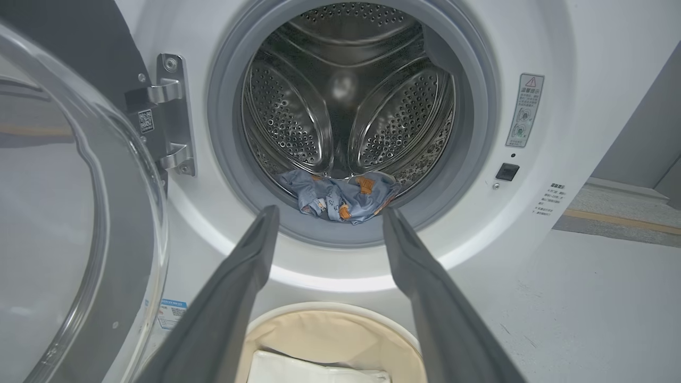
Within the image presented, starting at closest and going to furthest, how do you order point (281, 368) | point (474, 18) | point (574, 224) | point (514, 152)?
point (474, 18) → point (514, 152) → point (281, 368) → point (574, 224)

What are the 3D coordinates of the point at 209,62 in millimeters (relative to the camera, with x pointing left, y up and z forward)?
(132, 125, 262)

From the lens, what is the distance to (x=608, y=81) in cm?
25.0

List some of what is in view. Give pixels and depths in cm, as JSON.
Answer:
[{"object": "perforated steel drum", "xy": [340, 96], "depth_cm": 62.9}, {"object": "grey rubber gasket", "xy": [223, 133], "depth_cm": 30.6}, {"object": "clothes", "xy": [342, 197], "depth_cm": 44.5}]

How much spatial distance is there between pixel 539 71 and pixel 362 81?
0.39 m

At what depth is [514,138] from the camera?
303 mm

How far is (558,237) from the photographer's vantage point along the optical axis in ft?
3.45

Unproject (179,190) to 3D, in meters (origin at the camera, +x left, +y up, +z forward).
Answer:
(0.212, -0.006, 0.344)

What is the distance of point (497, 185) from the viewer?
33.9 centimetres

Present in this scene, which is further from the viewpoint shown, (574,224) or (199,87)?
(574,224)

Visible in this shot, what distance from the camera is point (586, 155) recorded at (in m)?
0.30

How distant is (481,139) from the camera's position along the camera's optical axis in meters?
0.30

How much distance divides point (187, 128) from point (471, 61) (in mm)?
313

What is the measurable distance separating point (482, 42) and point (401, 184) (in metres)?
0.25

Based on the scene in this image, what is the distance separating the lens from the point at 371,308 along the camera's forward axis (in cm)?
44.9

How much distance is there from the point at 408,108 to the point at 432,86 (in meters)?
0.07

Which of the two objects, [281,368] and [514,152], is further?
[281,368]

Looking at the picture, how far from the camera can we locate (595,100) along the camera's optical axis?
0.859ft
